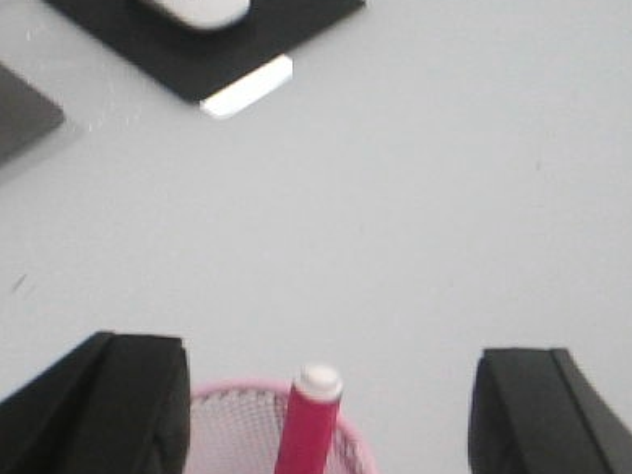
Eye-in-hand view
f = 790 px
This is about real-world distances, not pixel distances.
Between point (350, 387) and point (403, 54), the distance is 257 mm.
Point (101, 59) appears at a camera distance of 555 mm.
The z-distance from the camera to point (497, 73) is 516 mm.
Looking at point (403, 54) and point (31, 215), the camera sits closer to point (31, 215).
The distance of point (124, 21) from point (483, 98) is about 266 mm.
